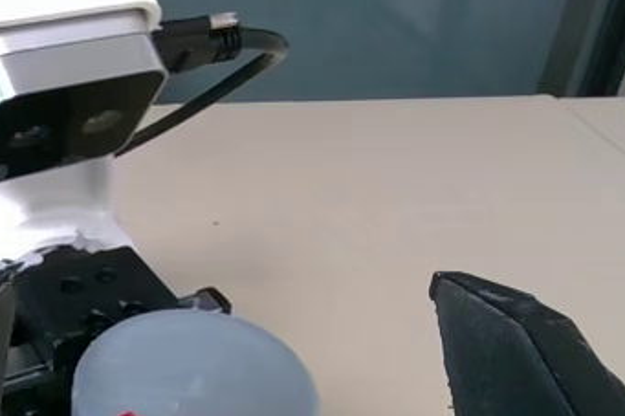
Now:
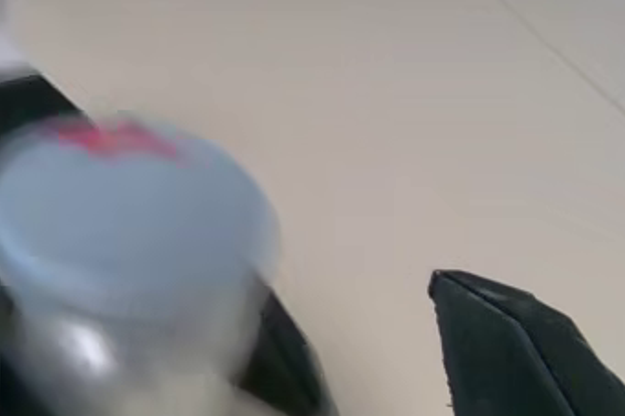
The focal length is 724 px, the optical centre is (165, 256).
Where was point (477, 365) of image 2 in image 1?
on the gripper
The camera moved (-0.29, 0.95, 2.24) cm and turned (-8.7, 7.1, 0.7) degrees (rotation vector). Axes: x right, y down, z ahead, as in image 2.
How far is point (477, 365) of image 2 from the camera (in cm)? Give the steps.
Match in image 1: it moves with the camera, so can't triangulate
Depth by eye ≈ 10.7 cm
